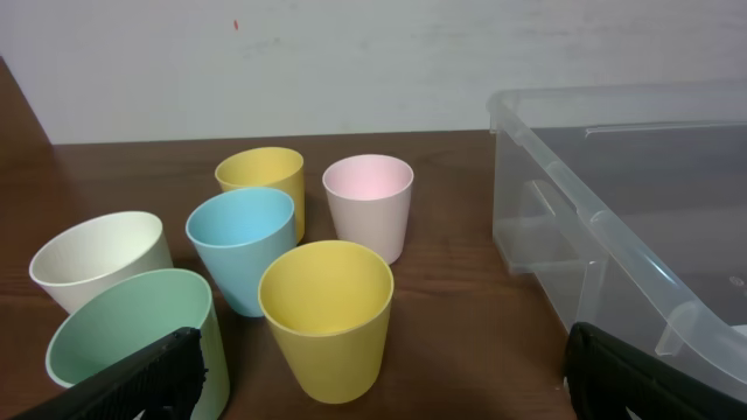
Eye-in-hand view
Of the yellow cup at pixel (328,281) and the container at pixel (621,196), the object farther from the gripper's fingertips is the container.
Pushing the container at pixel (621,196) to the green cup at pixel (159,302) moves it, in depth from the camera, closer
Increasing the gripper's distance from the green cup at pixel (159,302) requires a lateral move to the right.
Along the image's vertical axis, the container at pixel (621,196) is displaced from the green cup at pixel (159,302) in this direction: up.
